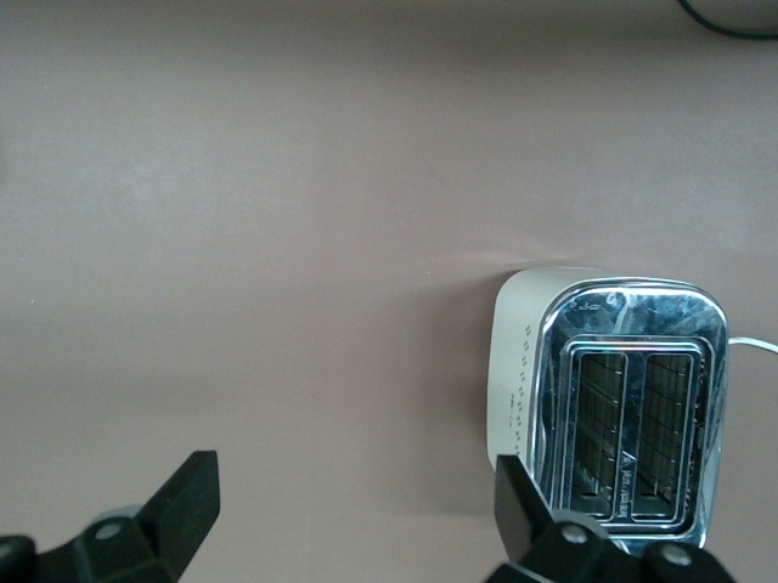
What's the forward offset of the toaster from the fingertips along the tool axis?
21.9 cm
is the gripper right of the toaster
no
